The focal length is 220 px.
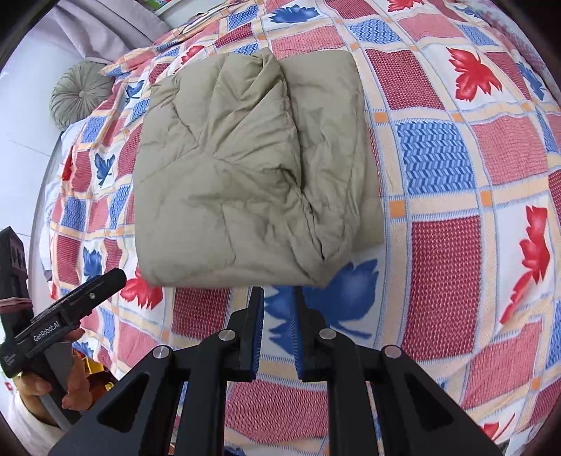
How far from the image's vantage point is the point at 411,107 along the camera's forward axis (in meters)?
0.20

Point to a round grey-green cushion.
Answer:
(81, 93)

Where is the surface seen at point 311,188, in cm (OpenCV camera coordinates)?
(2.7, -3.7, 15.3)

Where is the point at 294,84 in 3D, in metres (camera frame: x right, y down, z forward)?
(0.019, -0.149, 0.167)

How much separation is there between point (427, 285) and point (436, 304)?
24 millimetres

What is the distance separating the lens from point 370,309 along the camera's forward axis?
0.630ft

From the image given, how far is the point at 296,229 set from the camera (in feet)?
0.50

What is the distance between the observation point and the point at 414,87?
0.678 ft

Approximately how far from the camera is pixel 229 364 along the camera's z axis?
2.50 inches

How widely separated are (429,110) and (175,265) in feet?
1.16

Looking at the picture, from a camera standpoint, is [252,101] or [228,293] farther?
[228,293]

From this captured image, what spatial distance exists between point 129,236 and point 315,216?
375 millimetres

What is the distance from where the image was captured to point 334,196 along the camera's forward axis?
0.478ft

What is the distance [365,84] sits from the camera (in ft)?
0.77

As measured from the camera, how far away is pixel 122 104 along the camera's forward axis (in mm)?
479

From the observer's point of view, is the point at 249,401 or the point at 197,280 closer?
the point at 197,280

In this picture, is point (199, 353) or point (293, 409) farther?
point (293, 409)

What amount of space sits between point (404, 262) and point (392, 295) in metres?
0.04
